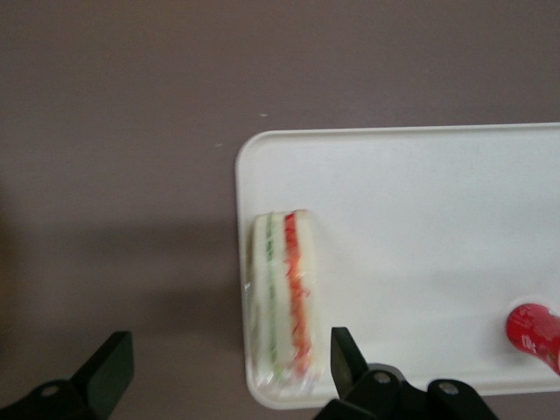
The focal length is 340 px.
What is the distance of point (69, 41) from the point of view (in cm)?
31.1

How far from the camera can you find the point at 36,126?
0.314 m

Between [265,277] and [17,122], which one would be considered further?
[17,122]

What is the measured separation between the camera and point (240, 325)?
0.335 meters

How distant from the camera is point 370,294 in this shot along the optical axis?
0.335 metres

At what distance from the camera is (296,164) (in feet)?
1.063

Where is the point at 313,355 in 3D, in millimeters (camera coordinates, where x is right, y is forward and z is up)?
(23, 251, -105)

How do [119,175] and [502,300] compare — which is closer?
[119,175]

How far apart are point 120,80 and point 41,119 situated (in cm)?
8.2

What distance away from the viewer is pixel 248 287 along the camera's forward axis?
0.331 m

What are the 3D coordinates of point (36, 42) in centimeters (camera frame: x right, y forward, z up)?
(-22.5, 31.0, 15.8)

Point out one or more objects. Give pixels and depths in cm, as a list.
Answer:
- small red-and-white capped bottle [534,335]: 31.1 cm
- beige tray [420,220]: 33.2 cm
- sandwich [284,298]: 26.6 cm

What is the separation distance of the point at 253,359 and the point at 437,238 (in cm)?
21.7

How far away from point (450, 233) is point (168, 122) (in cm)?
29.3

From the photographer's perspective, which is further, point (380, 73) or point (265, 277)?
point (380, 73)

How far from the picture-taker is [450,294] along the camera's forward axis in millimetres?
338

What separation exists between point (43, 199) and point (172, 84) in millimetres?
164

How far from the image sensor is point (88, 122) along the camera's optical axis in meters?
0.316
